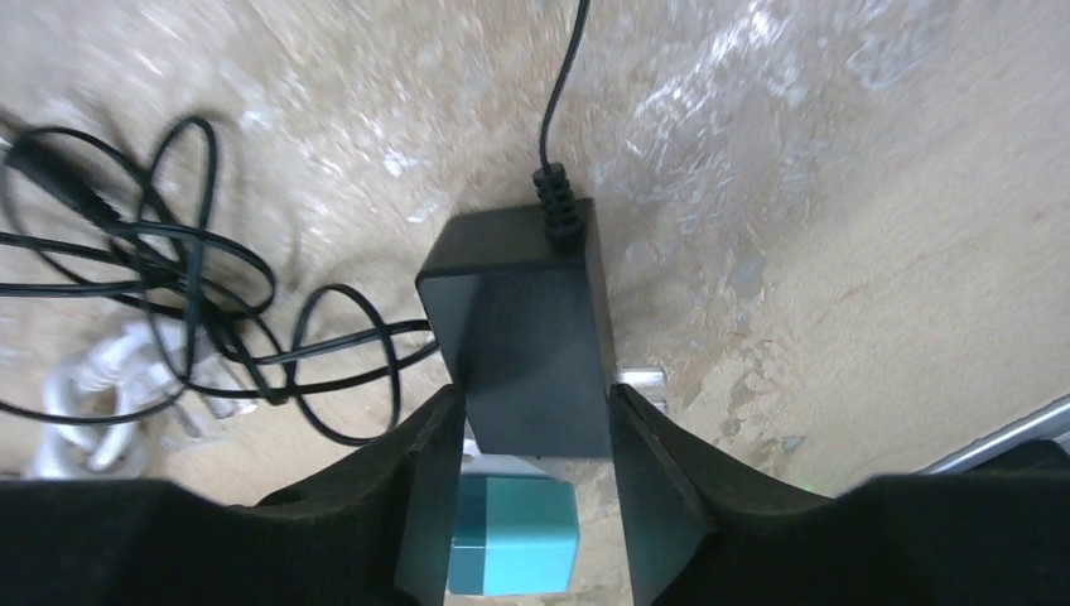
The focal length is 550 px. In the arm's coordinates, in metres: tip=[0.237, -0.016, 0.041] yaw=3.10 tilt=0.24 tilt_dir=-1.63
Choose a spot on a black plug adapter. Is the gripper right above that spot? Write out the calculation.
Black plug adapter: pixel (510, 280)
Going straight down, the gripper lands at: (537, 406)
Error right in the image ≈ -0.007 m
Error up in the image ≈ 0.039 m
Image right, in the arm's axes = (cos(yaw), sin(yaw)) = (cos(3.10), sin(3.10)) = (-0.999, 0.042)
Image up, in the arm's axes = (-sin(yaw), cos(yaw)) = (-0.042, -0.999)
Move = error right · image right + error up · image up = -0.007 · (-0.999, 0.042) + 0.039 · (-0.042, -0.999) = (0.005, -0.039) m
New position = tip + move = (0.237, -0.016) + (0.005, -0.039) = (0.242, -0.055) m
Distance to move = √(0.005² + (-0.039)²) = 0.039 m
Lined up (within 0.02 m)? 0.039 ≥ 0.02, so no
